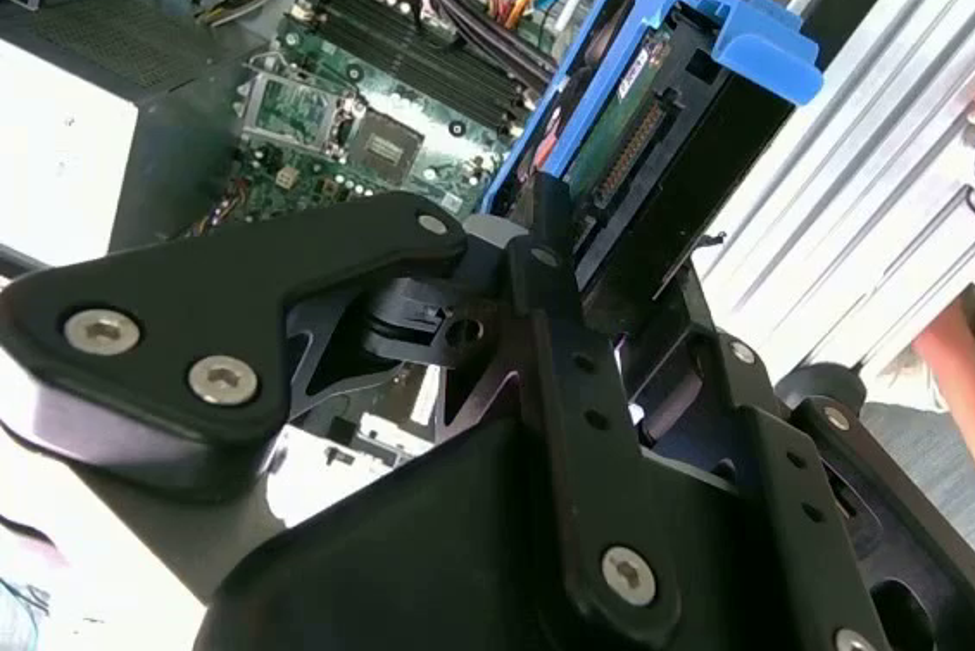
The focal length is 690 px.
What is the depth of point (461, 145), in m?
0.464
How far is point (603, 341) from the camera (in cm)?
9.8
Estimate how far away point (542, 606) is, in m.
0.064
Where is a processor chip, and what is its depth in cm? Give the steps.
Position in the image: (385, 145)
Edge pixels: (357, 132), (413, 162)
Size in pixels = √((413 − 357)² + (162 − 132)²) = 64 px
Real size ≈ 4.2 cm
Distance = focal length × real size ÷ size in pixels = 690 × 4.2 ÷ 64 = 45.3 cm
